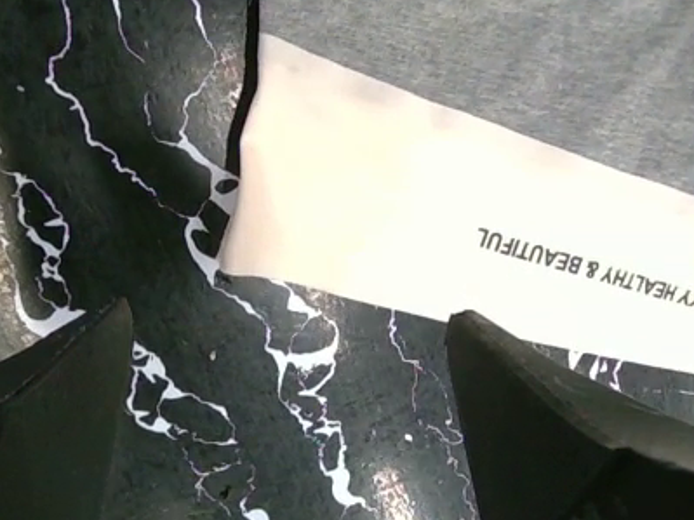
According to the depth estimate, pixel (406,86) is 224 mm from the camera.
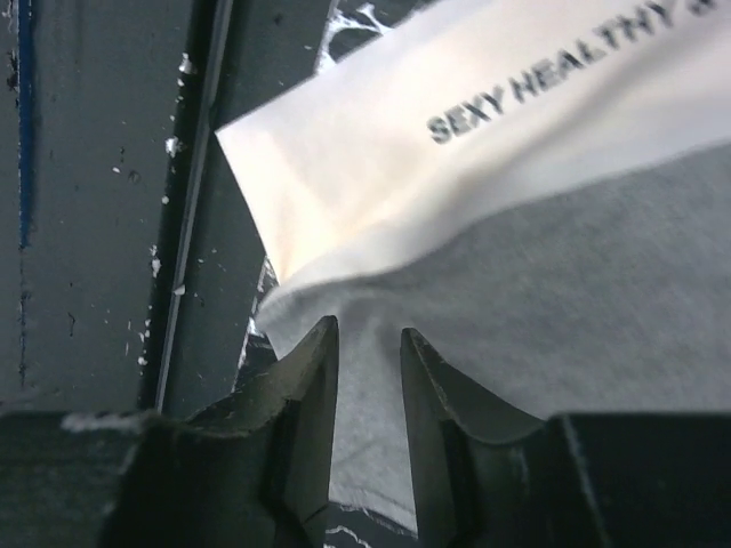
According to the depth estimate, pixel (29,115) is 165 mm from the camera.
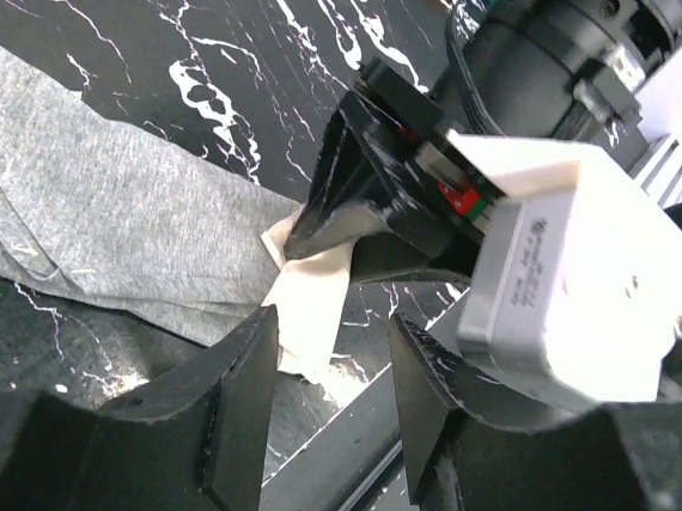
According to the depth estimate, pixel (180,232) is 212 mm from the camera.
